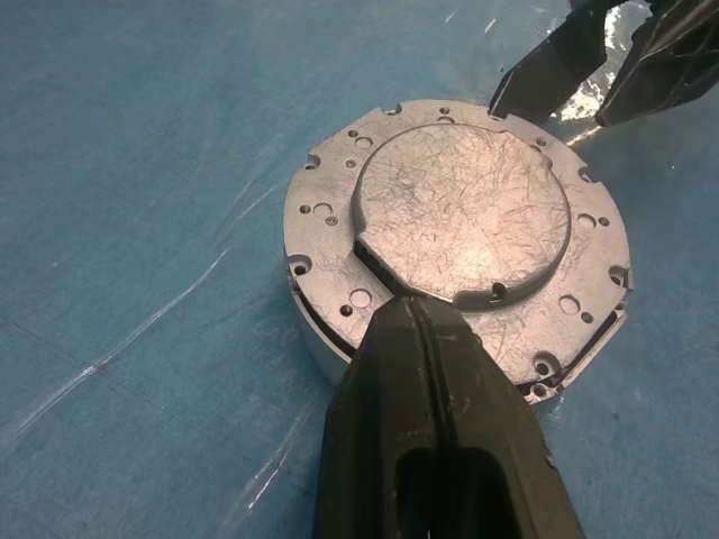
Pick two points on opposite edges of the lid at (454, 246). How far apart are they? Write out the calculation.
Physical size ≈ 9.1 cm
Endpoints: (285, 228), (629, 265)
Size in the image = sqrt((629 - 285)^2 + (265 - 228)^2) = 346 px
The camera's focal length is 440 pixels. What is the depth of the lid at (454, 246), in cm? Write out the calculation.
Distance from the camera = focal length * physical size / size in the image = 440 * 9.1 / 346 = 11.6 cm
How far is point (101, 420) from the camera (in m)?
0.120
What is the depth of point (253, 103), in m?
0.208
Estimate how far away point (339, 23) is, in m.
0.257
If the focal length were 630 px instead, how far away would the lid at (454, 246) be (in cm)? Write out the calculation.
Distance from the camera = focal length * physical size / size in the image = 630 * 9.1 / 346 = 16.6 cm
